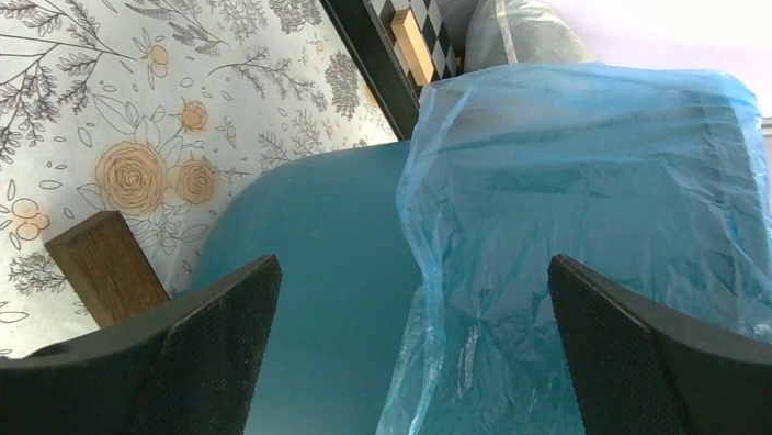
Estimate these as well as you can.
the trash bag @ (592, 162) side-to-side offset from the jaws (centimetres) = right by 6.1
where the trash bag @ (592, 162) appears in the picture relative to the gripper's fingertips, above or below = above
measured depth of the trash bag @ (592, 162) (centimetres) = 16.3
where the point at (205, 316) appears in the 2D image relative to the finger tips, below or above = below
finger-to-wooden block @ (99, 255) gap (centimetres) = 16.1
